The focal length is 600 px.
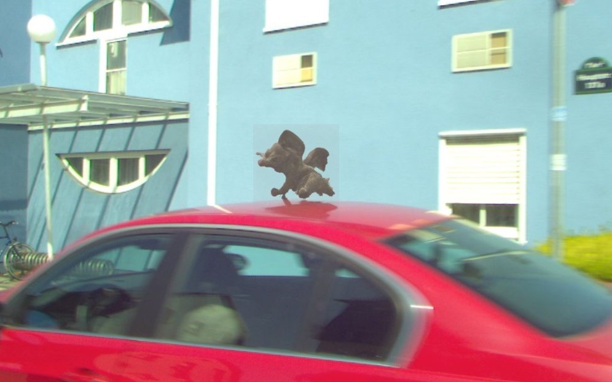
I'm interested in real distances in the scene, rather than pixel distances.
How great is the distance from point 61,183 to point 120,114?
2231mm

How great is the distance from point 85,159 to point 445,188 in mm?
6772

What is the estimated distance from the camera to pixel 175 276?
391 cm

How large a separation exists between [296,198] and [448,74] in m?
2.55

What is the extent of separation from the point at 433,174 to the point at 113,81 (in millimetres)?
6629

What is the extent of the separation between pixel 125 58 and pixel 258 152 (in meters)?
4.08

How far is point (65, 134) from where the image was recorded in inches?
436

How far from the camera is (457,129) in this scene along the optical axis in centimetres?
730

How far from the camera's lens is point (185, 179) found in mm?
9770

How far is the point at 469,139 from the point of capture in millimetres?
7287

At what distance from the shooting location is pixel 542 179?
687cm

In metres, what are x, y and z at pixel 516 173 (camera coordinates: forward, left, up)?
(7.09, -2.41, 0.19)

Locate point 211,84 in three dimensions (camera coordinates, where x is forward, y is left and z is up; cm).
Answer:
(890, 142, 152)

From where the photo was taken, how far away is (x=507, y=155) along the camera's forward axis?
715cm

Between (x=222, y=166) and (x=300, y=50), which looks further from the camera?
(x=222, y=166)

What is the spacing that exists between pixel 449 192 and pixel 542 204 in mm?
1052

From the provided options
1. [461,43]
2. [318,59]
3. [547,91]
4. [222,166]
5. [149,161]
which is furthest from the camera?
[149,161]

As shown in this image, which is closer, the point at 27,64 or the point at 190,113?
the point at 190,113

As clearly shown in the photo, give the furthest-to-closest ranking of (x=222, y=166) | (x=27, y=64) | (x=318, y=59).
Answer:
(x=27, y=64)
(x=222, y=166)
(x=318, y=59)

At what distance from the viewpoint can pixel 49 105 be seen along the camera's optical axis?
7669 mm

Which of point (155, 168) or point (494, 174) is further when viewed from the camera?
point (155, 168)

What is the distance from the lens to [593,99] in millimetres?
6674

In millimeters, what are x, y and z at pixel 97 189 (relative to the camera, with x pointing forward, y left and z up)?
(10813, 3812, 26)
